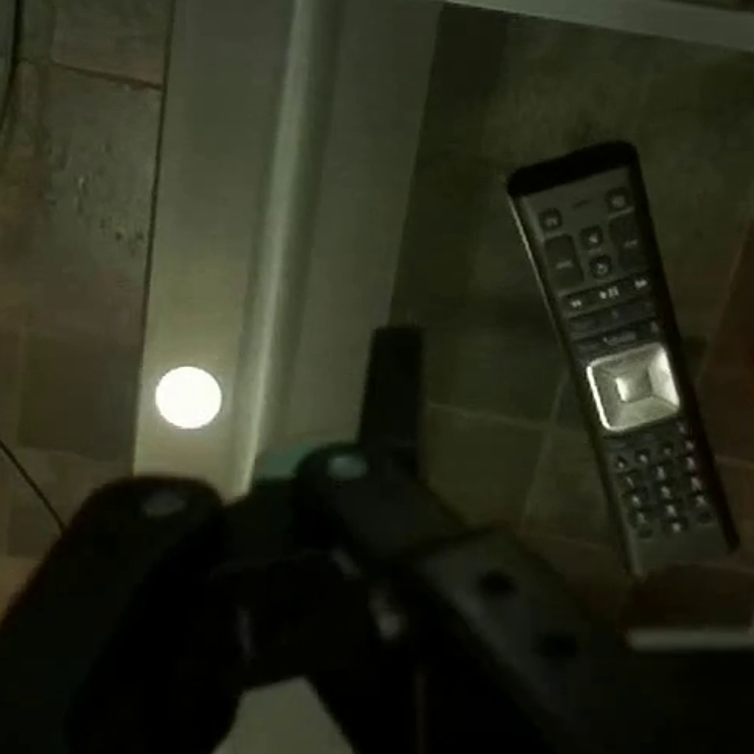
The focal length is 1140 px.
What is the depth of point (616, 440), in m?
0.46
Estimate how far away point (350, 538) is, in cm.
10.9
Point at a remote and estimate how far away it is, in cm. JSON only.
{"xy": [575, 195], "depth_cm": 43.7}
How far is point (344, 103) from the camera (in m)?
0.46
